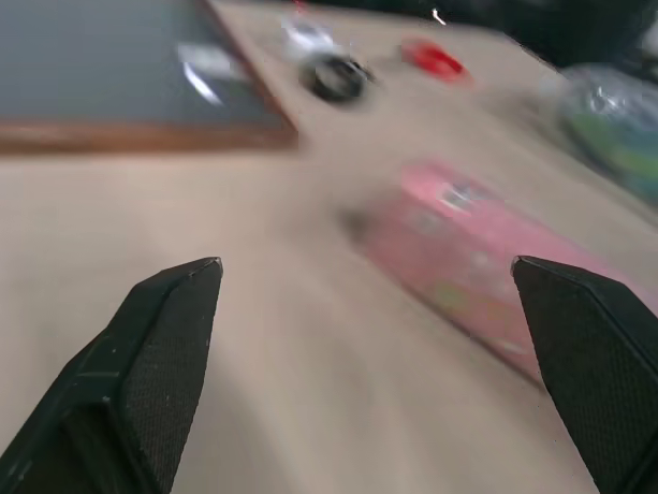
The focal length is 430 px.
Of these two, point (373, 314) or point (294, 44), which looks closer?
point (373, 314)

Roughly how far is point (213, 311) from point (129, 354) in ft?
0.115

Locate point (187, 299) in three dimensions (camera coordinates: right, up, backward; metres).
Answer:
(-0.027, -0.010, -0.082)

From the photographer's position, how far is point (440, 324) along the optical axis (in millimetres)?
226

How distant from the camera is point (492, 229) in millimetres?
209

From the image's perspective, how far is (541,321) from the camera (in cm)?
8.9

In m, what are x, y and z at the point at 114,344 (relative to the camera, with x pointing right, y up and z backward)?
(-0.032, -0.015, -0.063)

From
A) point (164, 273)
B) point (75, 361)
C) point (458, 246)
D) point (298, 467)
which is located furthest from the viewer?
point (458, 246)

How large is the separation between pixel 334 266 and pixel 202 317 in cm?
15.1

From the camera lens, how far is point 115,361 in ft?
0.198

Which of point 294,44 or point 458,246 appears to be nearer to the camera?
point 458,246

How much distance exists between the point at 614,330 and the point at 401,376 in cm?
13.7

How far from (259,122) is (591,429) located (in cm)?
27.3

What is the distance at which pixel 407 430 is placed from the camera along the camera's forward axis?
0.571 feet

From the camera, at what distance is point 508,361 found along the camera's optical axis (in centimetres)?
21.9

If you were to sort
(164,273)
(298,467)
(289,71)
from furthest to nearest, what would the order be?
1. (289,71)
2. (298,467)
3. (164,273)

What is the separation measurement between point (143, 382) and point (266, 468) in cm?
10.1

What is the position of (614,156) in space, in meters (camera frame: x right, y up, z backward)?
(0.295, 0.094, -0.430)

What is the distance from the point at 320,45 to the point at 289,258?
0.316 m

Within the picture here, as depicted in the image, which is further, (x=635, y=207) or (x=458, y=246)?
(x=635, y=207)

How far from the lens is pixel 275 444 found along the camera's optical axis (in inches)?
6.07

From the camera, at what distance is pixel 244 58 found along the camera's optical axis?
0.376 m

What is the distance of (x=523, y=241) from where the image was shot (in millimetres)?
207
